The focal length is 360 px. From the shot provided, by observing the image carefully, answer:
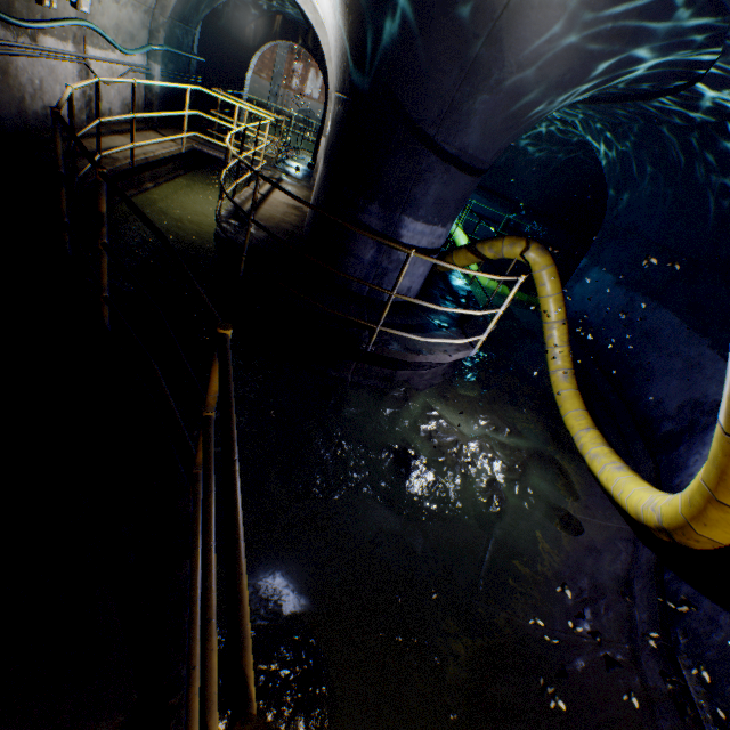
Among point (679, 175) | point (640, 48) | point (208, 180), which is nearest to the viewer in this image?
point (640, 48)

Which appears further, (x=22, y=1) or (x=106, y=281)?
(x=22, y=1)

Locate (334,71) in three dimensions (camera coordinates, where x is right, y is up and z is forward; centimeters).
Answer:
(-43, 420, 522)

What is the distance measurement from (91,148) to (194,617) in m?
7.88

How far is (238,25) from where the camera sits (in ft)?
43.8

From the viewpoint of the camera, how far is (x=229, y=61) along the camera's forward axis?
1393 centimetres

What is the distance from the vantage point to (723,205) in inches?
233

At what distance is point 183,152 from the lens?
866cm

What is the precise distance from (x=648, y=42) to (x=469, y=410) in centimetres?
443

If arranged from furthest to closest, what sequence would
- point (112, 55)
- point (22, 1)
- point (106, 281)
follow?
point (112, 55)
point (22, 1)
point (106, 281)

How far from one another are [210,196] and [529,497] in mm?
10015

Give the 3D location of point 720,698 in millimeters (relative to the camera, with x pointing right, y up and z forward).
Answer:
(2470, -2319, 2537)

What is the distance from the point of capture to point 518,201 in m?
12.9

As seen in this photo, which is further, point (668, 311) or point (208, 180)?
point (208, 180)

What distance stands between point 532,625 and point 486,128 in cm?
526

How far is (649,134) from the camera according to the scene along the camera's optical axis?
6781mm

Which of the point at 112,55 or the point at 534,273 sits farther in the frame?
the point at 112,55

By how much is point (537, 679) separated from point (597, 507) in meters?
2.57

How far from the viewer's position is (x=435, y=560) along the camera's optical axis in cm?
362

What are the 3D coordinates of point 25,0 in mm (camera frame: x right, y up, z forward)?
(-4841, 5199, 5207)

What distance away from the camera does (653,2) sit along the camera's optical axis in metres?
3.00

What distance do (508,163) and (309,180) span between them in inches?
258

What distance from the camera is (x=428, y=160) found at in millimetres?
4523
